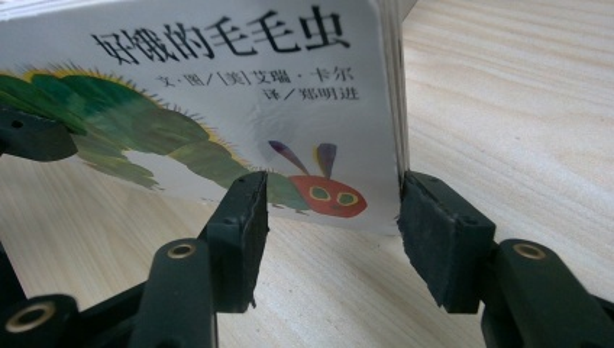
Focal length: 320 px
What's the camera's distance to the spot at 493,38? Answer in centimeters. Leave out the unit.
17
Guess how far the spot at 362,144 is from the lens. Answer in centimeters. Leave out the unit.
8
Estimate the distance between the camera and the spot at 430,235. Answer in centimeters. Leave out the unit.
8
